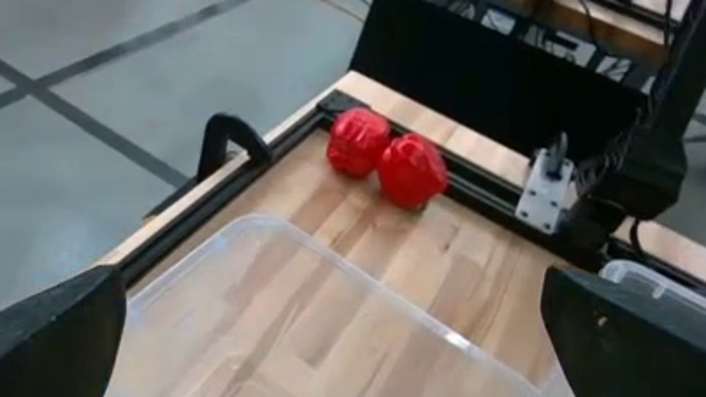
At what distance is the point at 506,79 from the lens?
166.7cm

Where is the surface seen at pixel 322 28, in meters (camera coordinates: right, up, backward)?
(-0.172, 0.905, -3.036)

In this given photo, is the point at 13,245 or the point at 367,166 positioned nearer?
the point at 367,166

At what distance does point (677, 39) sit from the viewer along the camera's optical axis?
651 millimetres

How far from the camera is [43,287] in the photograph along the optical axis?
4.709 ft

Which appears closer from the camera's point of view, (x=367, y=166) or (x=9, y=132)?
(x=367, y=166)

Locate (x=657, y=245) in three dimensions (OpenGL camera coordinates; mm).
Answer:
(403, -62, -807)

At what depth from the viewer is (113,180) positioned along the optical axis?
1798 mm

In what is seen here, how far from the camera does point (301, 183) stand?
2.292ft

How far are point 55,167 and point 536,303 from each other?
162.9 cm

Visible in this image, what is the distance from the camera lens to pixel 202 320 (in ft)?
1.688

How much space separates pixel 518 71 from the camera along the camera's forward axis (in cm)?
164.2

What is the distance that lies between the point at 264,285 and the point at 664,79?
1.572ft

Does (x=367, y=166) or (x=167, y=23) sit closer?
(x=367, y=166)

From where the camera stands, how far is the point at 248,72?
8.309 feet

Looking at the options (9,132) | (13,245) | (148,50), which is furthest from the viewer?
(148,50)

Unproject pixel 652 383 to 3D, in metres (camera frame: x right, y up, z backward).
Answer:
(0.042, -0.026, -0.085)

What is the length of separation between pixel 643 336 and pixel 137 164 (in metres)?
1.970

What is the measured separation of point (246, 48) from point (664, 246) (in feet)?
7.335

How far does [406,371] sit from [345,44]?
262.3 centimetres

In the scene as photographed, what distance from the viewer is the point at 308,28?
2993 millimetres

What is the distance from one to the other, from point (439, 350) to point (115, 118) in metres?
1.940

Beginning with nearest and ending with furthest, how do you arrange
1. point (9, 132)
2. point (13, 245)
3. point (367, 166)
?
point (367, 166)
point (13, 245)
point (9, 132)
